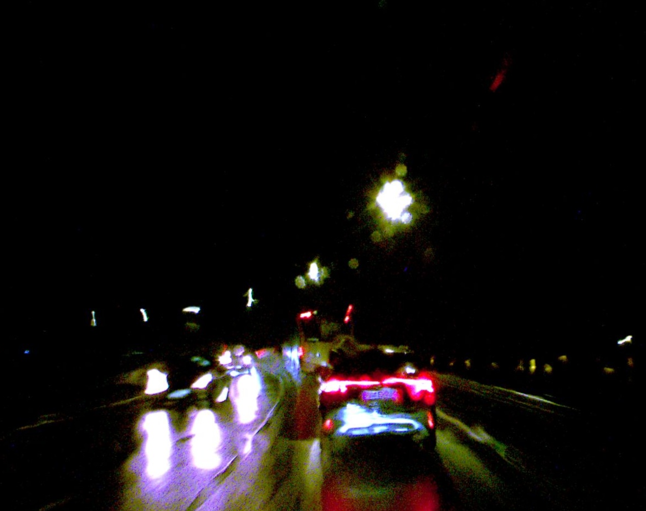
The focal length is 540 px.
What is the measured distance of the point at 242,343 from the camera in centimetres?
3321

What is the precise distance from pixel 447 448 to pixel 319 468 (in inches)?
71.0

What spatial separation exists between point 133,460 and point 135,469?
2.51 ft

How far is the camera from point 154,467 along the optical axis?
6.68 m

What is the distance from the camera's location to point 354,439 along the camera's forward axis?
654 cm

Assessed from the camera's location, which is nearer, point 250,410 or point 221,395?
point 250,410

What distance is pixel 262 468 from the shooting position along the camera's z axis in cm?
648

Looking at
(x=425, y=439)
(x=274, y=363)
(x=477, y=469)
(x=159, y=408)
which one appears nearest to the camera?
(x=477, y=469)

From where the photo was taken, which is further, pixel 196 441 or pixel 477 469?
pixel 196 441

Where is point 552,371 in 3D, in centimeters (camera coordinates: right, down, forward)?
(616, 302, 1376)

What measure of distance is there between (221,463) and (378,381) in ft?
7.55

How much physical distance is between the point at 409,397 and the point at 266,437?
10.3 feet

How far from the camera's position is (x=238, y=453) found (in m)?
7.50

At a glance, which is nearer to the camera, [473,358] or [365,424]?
[365,424]

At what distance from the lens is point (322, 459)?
649cm

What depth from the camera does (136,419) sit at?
38.9 feet

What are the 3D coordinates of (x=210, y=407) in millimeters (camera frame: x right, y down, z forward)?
(-3218, 4240, 15120)

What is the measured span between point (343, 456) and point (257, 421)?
16.0 feet

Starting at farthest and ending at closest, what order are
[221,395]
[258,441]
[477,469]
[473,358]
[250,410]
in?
[473,358] → [221,395] → [250,410] → [258,441] → [477,469]

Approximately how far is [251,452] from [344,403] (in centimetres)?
182

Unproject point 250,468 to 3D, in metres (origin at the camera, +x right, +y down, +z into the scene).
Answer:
(-0.92, 2.61, 6.49)

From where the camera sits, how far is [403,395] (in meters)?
6.72

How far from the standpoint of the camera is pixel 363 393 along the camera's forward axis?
6.72 meters
